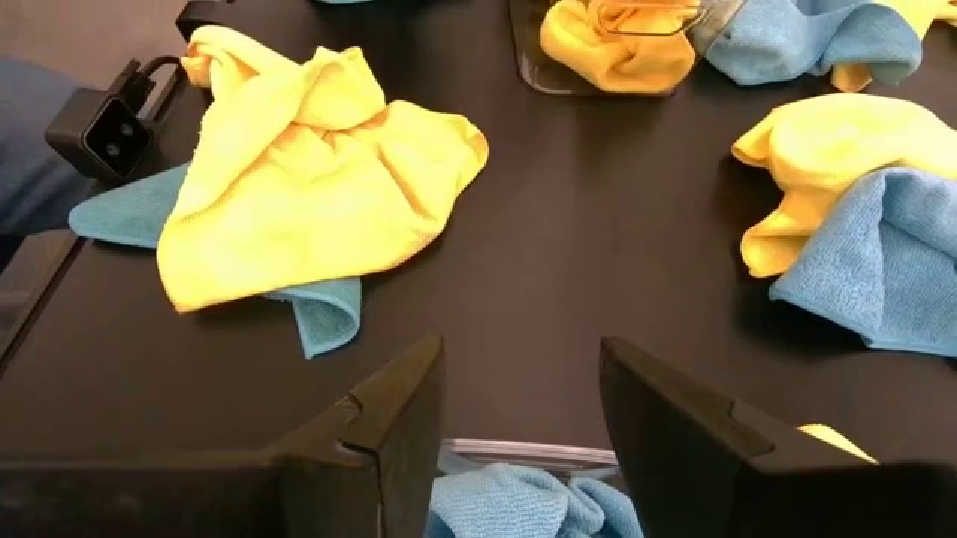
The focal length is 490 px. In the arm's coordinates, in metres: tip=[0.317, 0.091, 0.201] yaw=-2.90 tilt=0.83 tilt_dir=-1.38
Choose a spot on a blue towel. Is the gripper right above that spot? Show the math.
Blue towel: at (509, 505)
Going straight down, the gripper lands at: (479, 455)
Offset right in the picture ≈ 0.007 m
Offset up in the picture ≈ -0.029 m
Picture right, in the arm's axes = (cos(yaw), sin(yaw)) = (cos(-2.90), sin(-2.90)) = (-0.971, -0.239)
Picture up, in the arm's axes = (-sin(yaw), cos(yaw)) = (0.239, -0.971)
Move = offset right · picture right + offset up · picture up = 0.007 · (-0.971, -0.239) + (-0.029) · (0.239, -0.971) = (-0.014, 0.026) m
New position = tip + move = (0.317, 0.091) + (-0.014, 0.026) = (0.303, 0.117) m
Distance to move = √((-0.014)² + 0.026²) = 0.030 m
Lined up (within 0.02 m)? 0.030 ≥ 0.02, so no
